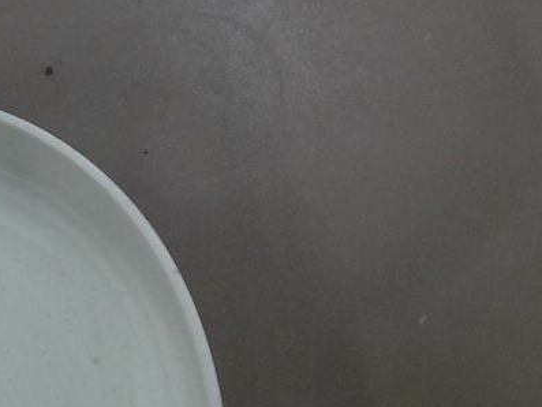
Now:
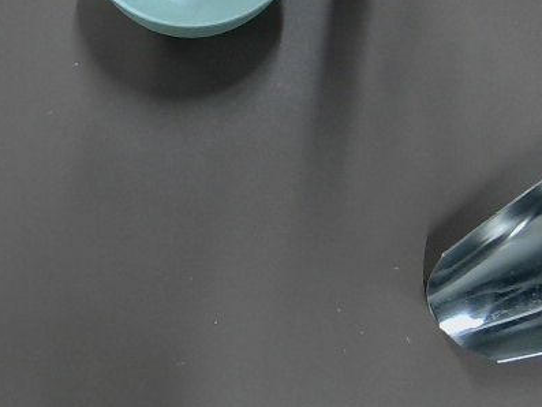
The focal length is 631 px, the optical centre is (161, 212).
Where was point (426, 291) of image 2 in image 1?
out of view
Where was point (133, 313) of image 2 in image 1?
out of view
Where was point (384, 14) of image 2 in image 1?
out of view
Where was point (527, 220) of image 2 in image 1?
out of view
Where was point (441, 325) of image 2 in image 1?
out of view
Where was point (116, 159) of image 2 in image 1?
out of view
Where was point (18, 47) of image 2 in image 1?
out of view
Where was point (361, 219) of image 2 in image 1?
out of view
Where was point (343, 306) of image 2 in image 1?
out of view
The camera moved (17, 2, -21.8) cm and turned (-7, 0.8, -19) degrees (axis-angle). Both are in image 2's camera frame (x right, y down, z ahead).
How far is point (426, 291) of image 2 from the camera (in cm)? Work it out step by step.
In image 1: out of view, so can't triangulate
Depth by eye ≈ 37.5 cm
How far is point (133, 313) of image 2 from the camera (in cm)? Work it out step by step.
In image 1: out of view, so can't triangulate
Depth by eye ≈ 38.5 cm
